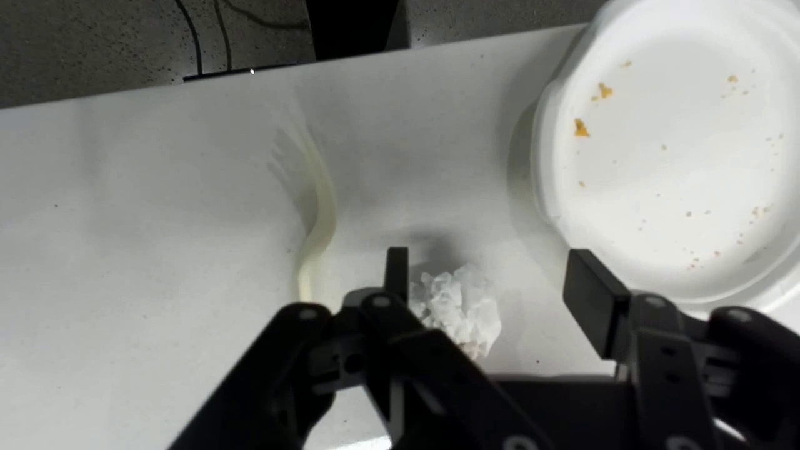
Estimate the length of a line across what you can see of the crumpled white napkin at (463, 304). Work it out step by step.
Physical size ≈ 3.8 cm
Edges: (421, 275), (500, 331)
Size in the image = √((500 − 421)² + (331 − 275)²) = 97 px
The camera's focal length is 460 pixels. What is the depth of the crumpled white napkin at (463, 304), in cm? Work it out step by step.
Distance = focal length × physical size ÷ size in the image = 460 × 3.8 ÷ 97 = 18.0 cm
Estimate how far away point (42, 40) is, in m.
0.96
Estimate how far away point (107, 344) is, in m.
0.18
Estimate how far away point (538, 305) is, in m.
0.20
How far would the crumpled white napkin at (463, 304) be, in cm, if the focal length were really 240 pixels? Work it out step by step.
Distance = focal length × physical size ÷ size in the image = 240 × 3.8 ÷ 97 = 9.4 cm
